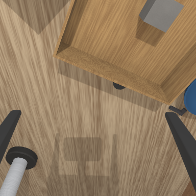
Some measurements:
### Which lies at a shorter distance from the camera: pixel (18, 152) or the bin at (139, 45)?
bin at (139, 45)

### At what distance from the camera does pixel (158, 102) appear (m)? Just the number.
0.390

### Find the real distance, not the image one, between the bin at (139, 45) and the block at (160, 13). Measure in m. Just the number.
0.071

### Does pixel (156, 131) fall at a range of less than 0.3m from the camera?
Nope

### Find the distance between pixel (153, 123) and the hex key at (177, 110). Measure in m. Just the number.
0.064

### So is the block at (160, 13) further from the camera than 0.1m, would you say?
Yep

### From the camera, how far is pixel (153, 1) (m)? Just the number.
0.242

